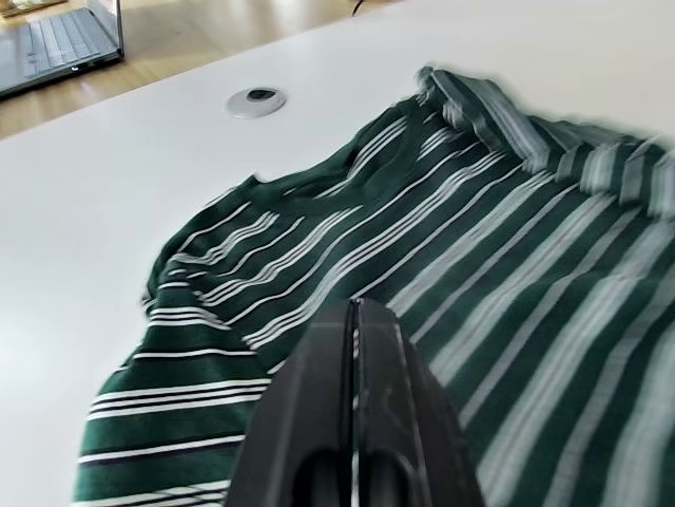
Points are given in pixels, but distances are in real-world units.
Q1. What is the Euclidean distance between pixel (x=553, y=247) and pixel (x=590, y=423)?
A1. Around 8.8cm.

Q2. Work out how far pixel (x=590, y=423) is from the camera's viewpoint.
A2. Around 12.0cm.

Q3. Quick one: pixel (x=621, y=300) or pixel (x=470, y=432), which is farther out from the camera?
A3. Pixel (x=621, y=300).

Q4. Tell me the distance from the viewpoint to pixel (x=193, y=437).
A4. Around 13.6cm.

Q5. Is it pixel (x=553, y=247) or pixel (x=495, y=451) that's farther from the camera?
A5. Pixel (x=553, y=247).

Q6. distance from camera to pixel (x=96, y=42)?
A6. Around 43.5cm.

